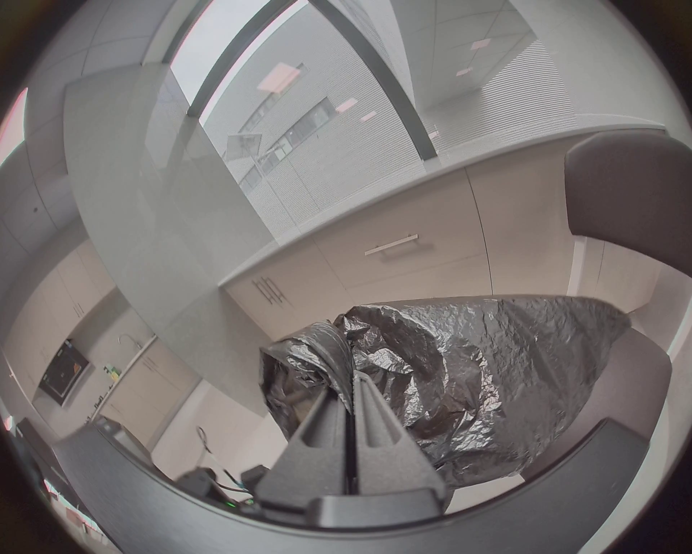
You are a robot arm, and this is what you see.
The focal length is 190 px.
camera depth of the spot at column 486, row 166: 12 inches
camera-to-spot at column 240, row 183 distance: 47 inches
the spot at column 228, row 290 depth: 39 inches
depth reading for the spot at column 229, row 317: 39 inches
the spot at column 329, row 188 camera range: 38 inches
